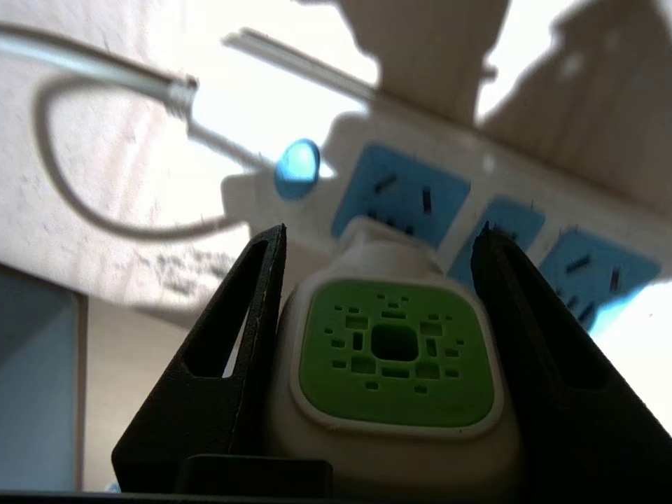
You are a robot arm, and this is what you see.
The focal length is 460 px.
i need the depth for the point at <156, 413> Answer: 2.9 inches
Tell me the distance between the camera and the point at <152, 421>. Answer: 2.8 inches
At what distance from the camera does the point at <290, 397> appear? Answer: 3.1 inches
